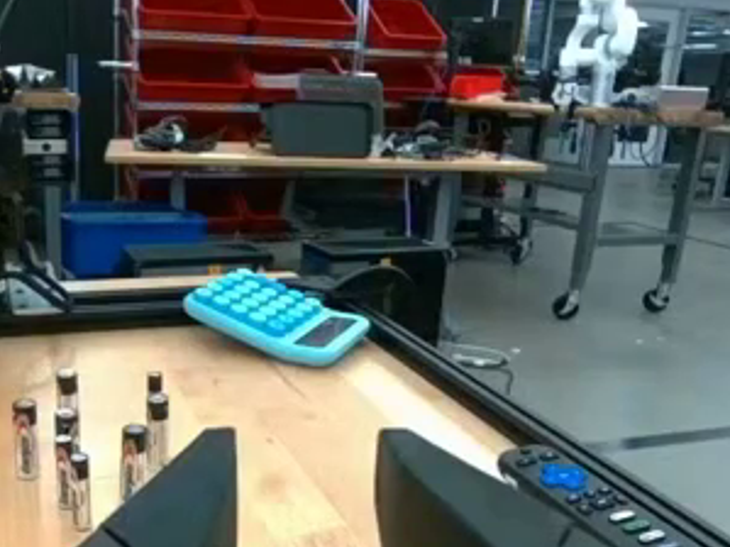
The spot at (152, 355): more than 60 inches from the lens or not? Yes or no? No.
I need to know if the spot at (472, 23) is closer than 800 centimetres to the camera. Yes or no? Yes.
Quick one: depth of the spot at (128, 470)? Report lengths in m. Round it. 0.42 metres.
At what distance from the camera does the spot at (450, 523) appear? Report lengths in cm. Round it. 8 centimetres.
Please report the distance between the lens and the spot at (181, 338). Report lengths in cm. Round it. 72 centimetres.
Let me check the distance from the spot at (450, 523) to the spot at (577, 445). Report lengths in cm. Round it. 48 centimetres.
